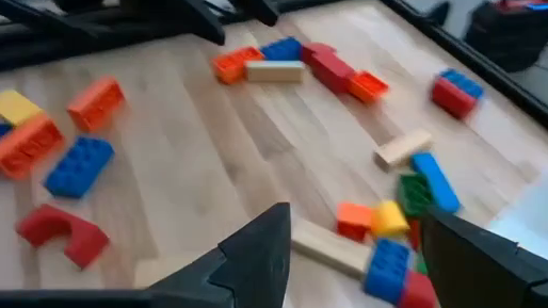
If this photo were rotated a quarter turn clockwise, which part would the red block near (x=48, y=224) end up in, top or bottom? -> top
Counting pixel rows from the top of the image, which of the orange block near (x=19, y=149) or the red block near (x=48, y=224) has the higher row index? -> the red block
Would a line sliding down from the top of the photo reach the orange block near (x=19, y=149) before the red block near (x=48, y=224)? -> yes
